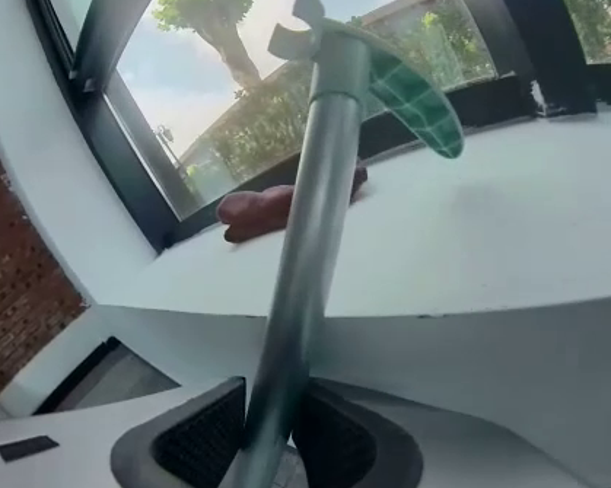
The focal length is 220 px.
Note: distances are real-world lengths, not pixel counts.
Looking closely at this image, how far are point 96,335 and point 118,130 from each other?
4.582ft

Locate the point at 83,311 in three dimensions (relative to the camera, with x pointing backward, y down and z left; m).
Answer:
(-1.029, 0.431, 1.531)

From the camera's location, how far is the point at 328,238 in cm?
8.0

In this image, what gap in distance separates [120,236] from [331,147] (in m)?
0.749

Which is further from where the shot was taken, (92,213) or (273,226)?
(92,213)

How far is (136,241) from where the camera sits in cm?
59.2

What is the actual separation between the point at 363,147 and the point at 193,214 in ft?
1.416

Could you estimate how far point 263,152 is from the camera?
486 mm

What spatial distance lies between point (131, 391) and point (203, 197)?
915 mm

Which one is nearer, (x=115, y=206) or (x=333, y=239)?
(x=333, y=239)

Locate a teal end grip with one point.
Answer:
(413, 102)

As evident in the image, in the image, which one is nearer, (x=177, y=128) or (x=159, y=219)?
(x=177, y=128)

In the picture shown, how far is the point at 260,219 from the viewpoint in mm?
225

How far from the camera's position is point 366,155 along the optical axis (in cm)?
32.1

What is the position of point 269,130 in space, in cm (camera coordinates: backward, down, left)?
(-45.1, -24.7, 7.3)

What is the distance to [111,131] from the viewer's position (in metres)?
0.526

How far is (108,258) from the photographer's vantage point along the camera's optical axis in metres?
0.506

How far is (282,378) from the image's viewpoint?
0.074 metres
